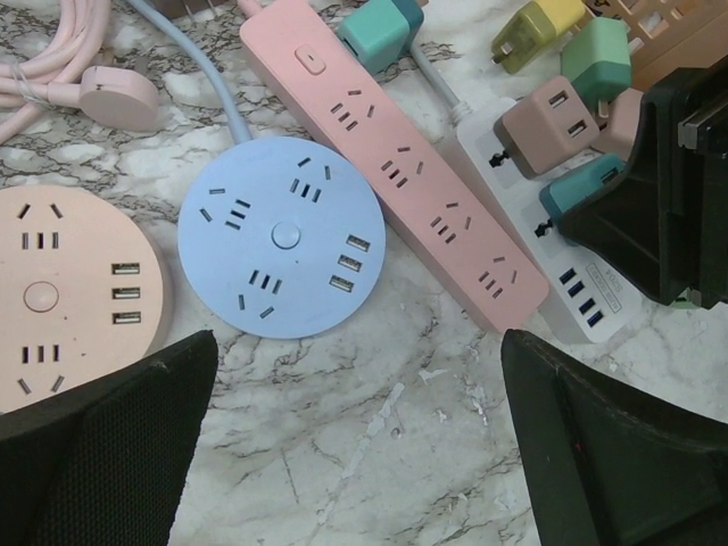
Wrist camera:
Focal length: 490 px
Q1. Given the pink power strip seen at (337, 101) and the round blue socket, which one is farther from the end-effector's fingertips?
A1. pink power strip

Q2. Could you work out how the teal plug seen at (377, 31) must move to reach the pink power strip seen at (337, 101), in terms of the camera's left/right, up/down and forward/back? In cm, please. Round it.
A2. left: 2, then down: 4, then forward: 0

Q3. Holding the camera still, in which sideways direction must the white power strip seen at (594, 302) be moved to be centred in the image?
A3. left

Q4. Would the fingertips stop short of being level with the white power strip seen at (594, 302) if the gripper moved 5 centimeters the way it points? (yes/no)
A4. yes

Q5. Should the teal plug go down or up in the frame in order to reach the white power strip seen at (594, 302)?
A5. down

